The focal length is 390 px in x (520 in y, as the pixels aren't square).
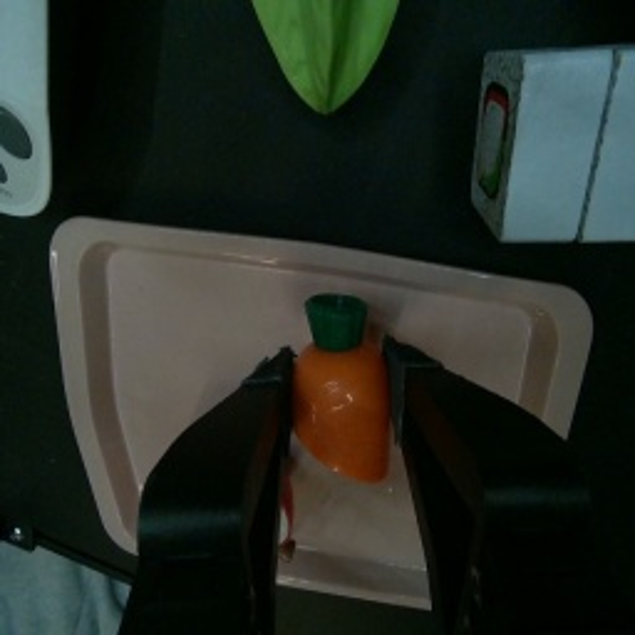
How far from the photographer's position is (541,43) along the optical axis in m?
0.110

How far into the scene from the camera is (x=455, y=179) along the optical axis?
0.417 ft

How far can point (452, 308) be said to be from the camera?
0.466ft

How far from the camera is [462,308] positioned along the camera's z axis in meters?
0.141

